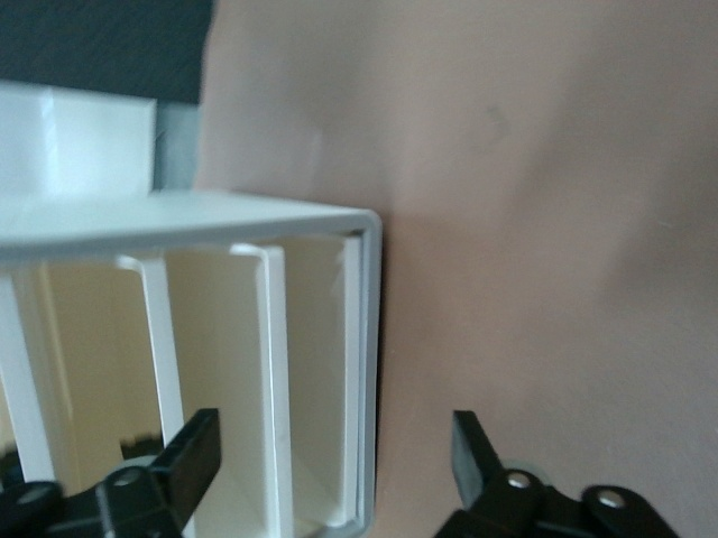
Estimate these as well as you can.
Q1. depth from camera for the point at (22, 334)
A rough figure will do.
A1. 23 cm

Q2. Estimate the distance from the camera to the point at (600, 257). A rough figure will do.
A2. 20 cm

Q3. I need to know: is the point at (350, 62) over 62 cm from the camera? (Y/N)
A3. N

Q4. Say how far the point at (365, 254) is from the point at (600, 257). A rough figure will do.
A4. 16 cm

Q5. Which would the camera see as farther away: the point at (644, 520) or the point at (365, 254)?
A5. The point at (365, 254)

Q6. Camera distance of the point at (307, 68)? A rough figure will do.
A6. 39 cm

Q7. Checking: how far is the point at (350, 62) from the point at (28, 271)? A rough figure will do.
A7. 26 cm

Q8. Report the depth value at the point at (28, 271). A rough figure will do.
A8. 23 cm

